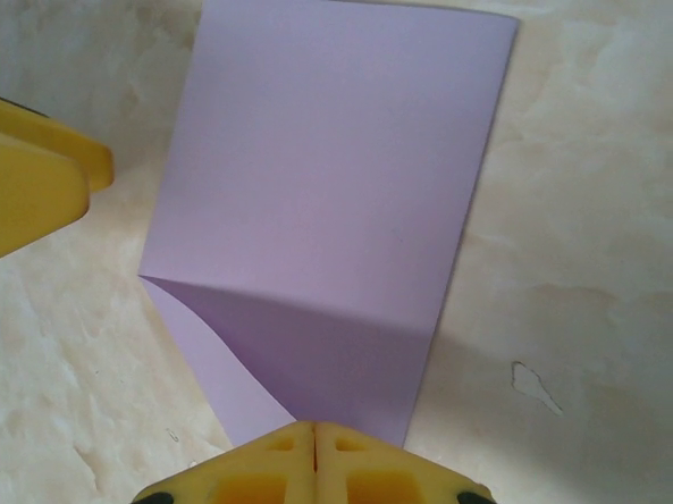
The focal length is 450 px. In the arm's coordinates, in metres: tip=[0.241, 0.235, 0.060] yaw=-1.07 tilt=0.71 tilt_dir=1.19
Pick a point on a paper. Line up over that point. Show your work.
Paper: pixel (334, 124)
Where the gripper would land: (389, 402)
Gap right in the image ~ -0.017 m
Gap up in the image ~ 0.090 m
Image right, in the arm's axes = (cos(yaw), sin(yaw)) = (cos(-1.07), sin(-1.07)) = (0.480, -0.877)
Image up, in the arm's axes = (-sin(yaw), cos(yaw)) = (0.877, 0.480)
Move = gap right * image right + gap up * image up = -0.017 * (0.480, -0.877) + 0.090 * (0.877, 0.480) = (0.071, 0.058) m
Target = tip + move = (0.241, 0.235) + (0.071, 0.058) = (0.312, 0.293) m
Length of the move = sqrt(0.071**2 + 0.058**2) = 0.092 m
Lined up before moving (within 0.02 m)? 0.092 >= 0.02, so no
